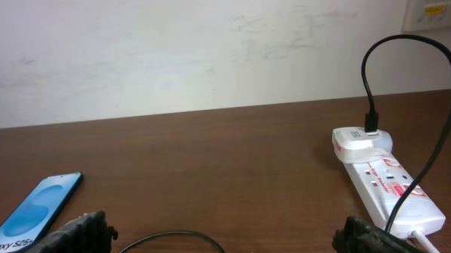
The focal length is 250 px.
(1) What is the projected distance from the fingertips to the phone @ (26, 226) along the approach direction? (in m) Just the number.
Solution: 0.181
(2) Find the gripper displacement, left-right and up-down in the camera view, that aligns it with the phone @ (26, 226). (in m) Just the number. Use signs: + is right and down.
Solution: [-0.279, +0.184]
